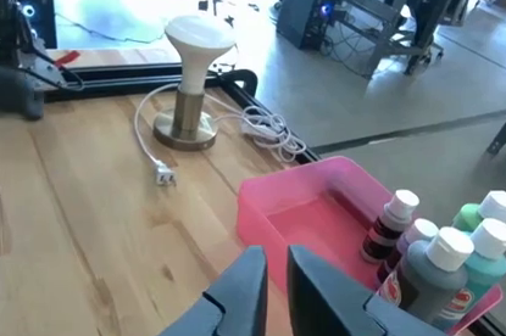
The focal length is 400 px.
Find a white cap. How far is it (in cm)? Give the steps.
Location: (450, 248)
Opposite edges: (438, 266), (462, 232)
Span in the image = sqrt((462 - 438)^2 + (266 - 232)^2) = 42 px
Physical span: about 3.1 cm
Distance from the camera = focal length * physical span / span in the image = 400 * 3.1 / 42 = 29.5 cm
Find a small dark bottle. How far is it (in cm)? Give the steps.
Location: (390, 224)
Opposite edges: (367, 261), (411, 192)
Span in the image = sqrt((411 - 367)^2 + (261 - 192)^2) = 82 px
Physical span: about 10.1 cm
Distance from the camera = focal length * physical span / span in the image = 400 * 10.1 / 82 = 49.3 cm
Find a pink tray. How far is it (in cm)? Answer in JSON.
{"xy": [310, 206], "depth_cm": 55.2}
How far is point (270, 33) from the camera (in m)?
3.710
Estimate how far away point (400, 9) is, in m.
3.035
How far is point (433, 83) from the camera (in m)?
3.552
